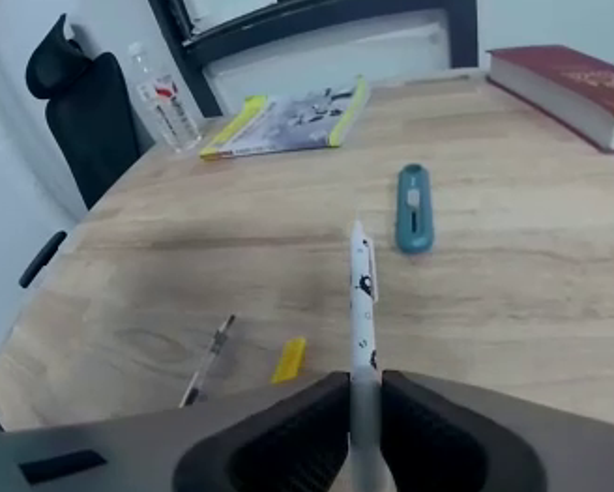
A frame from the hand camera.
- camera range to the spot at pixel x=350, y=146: 351 millimetres
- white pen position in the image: x=362, y=318
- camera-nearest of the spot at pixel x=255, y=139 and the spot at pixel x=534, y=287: The spot at pixel x=534, y=287
